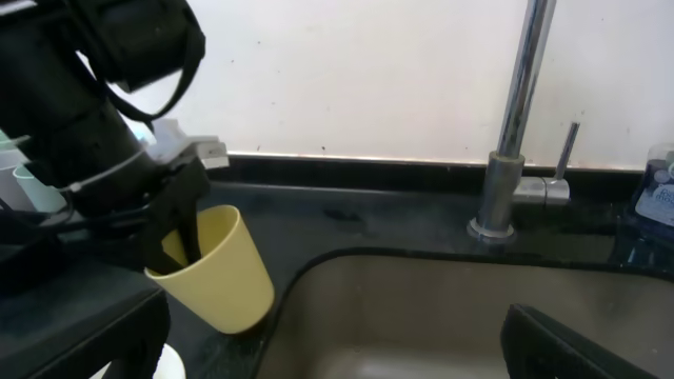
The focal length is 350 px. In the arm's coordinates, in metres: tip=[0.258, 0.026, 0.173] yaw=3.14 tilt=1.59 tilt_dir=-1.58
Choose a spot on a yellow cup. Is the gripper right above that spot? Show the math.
Yellow cup: at (216, 267)
Spot straight below the gripper: below the image
Offset right in the image ≈ -0.088 m
Offset up in the image ≈ 0.116 m
Image right, in the arm's axes = (cos(yaw), sin(yaw)) = (cos(3.14), sin(3.14)) = (-1.000, 0.002)
Image up, in the arm's axes = (-sin(yaw), cos(yaw)) = (-0.002, -1.000)
Move = offset right · image right + offset up · image up = -0.088 · (-1.000, 0.002) + 0.116 · (-0.002, -1.000) = (0.088, -0.116) m
Goal = tip + move = (0.258, 0.026) + (0.088, -0.116) = (0.346, -0.090) m
Length of the move = √(0.088² + (-0.116)²) = 0.146 m
Lined up (within 0.02 m)? 0.146 ≥ 0.02, so no
